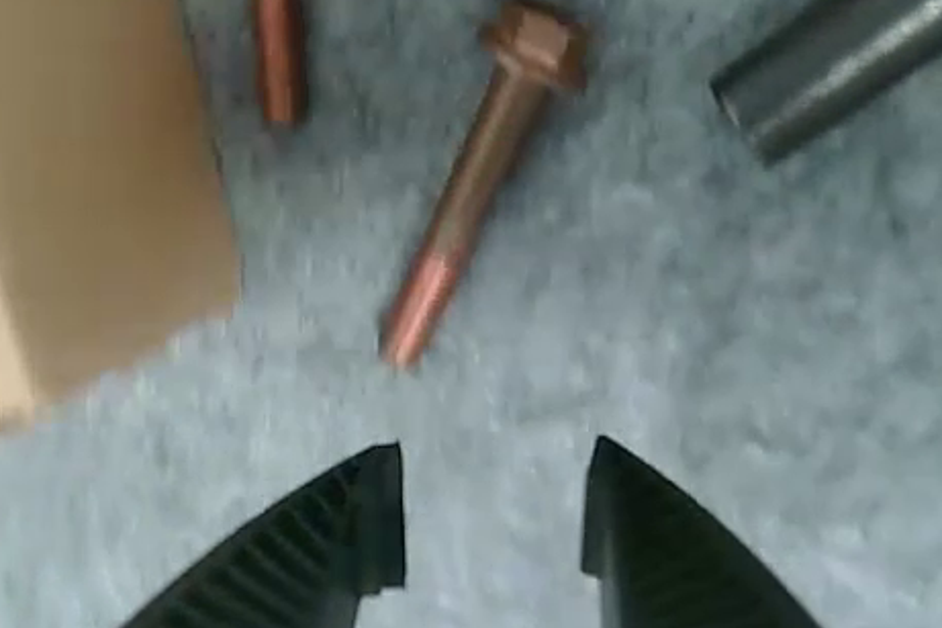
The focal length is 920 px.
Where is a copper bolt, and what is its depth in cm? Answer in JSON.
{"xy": [473, 187], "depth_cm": 16.8}
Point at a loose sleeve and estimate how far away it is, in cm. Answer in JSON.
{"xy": [840, 46], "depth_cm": 13.8}
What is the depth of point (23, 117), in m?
0.143
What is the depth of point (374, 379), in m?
0.199
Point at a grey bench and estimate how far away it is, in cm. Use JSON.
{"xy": [785, 426], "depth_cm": 17.5}
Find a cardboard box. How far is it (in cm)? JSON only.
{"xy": [33, 117], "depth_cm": 14.5}
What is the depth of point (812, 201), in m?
0.161
